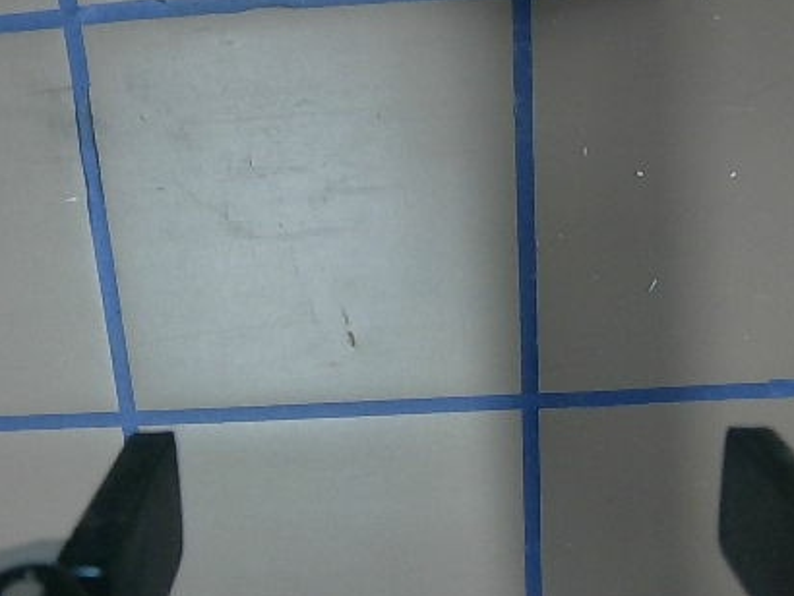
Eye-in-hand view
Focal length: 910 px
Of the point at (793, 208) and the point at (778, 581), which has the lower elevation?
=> the point at (793, 208)
